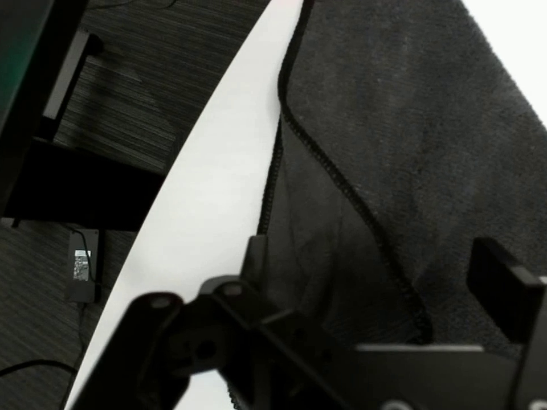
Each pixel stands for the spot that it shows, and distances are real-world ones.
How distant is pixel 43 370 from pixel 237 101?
1.279 m

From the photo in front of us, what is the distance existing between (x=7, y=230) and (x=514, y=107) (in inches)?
57.17

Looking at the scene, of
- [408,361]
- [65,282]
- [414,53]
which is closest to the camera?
[408,361]

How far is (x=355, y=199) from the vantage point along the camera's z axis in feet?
0.702

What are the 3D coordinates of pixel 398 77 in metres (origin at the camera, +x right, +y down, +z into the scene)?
(0.066, -0.067, 0.217)

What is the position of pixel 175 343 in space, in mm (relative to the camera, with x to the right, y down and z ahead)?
(-25, 35, 107)

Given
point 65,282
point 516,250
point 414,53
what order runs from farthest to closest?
point 65,282
point 414,53
point 516,250

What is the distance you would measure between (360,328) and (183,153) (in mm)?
143

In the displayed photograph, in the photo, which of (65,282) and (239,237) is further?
(65,282)

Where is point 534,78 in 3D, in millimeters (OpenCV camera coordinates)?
(125, -61, 196)

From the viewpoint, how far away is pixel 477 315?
0.191m

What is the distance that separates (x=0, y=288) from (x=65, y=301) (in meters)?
0.252

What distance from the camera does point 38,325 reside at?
4.063ft

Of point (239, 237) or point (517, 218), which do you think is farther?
point (239, 237)

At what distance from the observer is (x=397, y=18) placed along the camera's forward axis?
22.1cm

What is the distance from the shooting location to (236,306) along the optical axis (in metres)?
0.110

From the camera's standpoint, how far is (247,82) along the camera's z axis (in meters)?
0.245

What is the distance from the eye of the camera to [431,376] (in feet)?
0.284

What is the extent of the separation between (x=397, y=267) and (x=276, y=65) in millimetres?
131

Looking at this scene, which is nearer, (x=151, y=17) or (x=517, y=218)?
(x=517, y=218)

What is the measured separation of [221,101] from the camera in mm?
250

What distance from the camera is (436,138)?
208mm

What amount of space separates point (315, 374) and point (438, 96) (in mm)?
174
